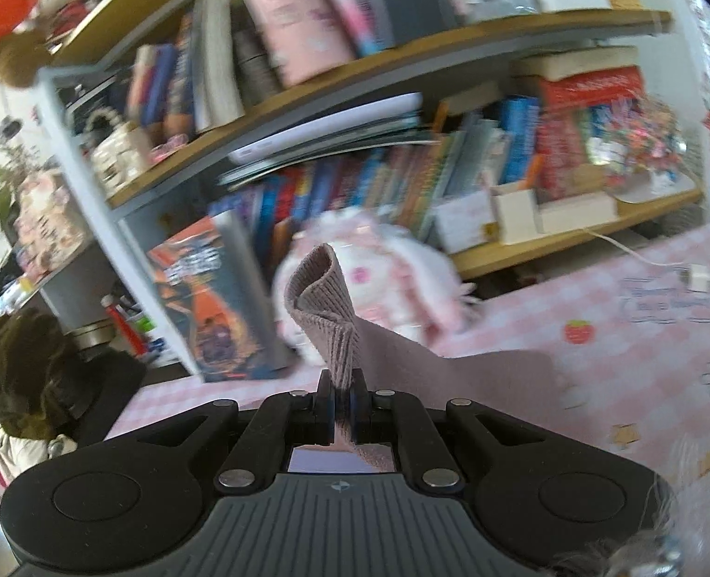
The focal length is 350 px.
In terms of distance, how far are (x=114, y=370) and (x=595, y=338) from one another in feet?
2.61

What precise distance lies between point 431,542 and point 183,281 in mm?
487

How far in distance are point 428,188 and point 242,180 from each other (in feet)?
0.84

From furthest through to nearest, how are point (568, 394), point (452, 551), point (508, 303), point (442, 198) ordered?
point (442, 198), point (508, 303), point (568, 394), point (452, 551)

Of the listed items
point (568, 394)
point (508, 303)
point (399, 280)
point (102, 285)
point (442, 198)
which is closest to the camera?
point (568, 394)

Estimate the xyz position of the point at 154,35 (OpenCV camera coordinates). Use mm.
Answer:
(-325, -426, 387)

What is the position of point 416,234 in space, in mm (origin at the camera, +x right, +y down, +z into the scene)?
(86, -76, 481)

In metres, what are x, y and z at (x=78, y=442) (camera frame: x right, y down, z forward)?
(-0.481, 0.269, 0.418)

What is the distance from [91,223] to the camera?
1.372 feet

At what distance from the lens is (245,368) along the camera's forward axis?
459 millimetres

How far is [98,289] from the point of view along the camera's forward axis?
30.06 inches

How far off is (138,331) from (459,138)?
2.158 ft

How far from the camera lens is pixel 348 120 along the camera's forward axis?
0.33m

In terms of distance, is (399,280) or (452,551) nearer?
(452,551)

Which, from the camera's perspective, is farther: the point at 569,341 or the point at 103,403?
the point at 103,403

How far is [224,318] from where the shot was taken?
44.2 cm

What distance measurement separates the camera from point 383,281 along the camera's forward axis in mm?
359

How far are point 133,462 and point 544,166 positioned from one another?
516mm

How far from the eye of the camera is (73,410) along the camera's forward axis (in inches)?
18.30

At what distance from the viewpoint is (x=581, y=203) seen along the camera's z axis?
39.8 cm

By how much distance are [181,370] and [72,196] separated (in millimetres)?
392

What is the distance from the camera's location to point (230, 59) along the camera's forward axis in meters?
0.30

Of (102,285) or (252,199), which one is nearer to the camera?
(252,199)
